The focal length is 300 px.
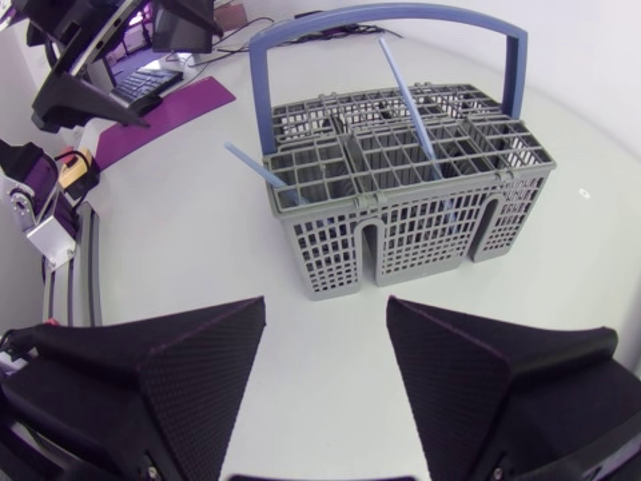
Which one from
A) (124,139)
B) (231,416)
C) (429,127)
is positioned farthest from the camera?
(124,139)

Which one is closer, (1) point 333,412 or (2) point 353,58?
(1) point 333,412

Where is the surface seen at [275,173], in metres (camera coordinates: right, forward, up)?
(-0.030, 0.200, 0.045)

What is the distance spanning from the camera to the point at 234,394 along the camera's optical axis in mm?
92

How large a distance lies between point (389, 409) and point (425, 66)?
26.89 inches

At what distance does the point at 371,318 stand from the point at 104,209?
0.448 metres

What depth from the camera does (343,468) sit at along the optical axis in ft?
0.592

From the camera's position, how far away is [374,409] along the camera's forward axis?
0.679 feet

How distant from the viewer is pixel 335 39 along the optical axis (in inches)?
31.13

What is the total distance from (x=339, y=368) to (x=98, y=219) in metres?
0.424

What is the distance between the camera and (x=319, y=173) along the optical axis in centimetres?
19.8

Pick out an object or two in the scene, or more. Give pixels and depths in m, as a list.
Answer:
- basket [409, 201]: 0.188 m

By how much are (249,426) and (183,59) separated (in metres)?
1.197

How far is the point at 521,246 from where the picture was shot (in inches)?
10.80

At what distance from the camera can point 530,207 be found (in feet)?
0.698

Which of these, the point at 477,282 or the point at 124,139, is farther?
the point at 124,139

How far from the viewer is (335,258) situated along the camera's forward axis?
0.232 metres

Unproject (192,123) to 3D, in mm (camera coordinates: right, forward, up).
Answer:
(-256, 537, 230)
